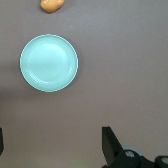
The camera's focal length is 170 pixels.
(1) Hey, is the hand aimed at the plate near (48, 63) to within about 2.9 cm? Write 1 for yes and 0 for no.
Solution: 0
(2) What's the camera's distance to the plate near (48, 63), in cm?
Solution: 59.3 cm.
